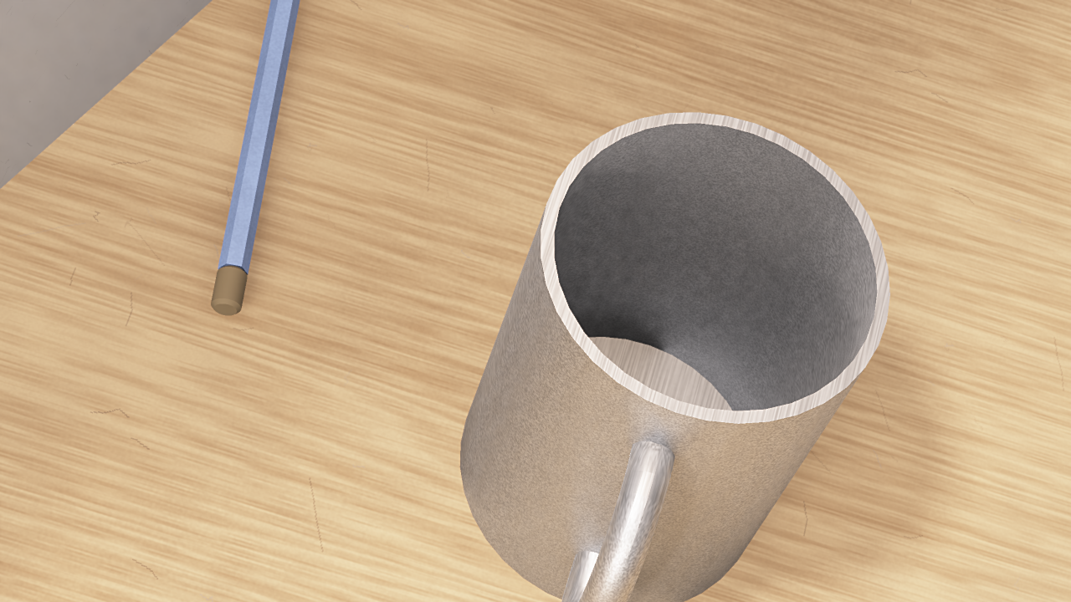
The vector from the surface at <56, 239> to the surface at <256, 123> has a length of 6.2 cm.
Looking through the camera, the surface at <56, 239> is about 62.5 cm away.
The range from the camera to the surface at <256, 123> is 64.6 cm.
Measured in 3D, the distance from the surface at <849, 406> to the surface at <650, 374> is 5.6 cm.
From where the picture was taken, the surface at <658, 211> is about 58.4 cm away.
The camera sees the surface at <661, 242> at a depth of 59.6 cm.
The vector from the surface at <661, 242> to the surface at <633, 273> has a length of 1.6 cm.
